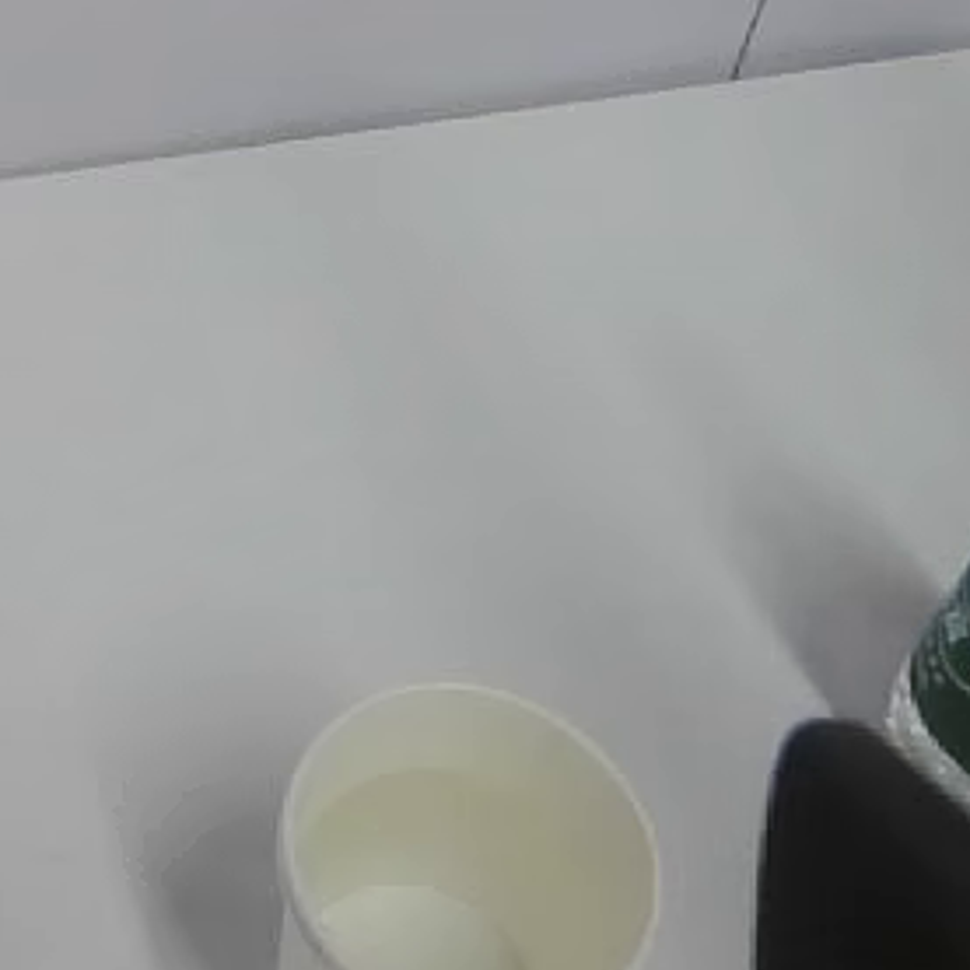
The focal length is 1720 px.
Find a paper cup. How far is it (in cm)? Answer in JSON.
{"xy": [467, 852], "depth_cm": 36.9}
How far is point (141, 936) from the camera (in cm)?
38.7
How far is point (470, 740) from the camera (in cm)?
35.3
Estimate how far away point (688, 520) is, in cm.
51.0
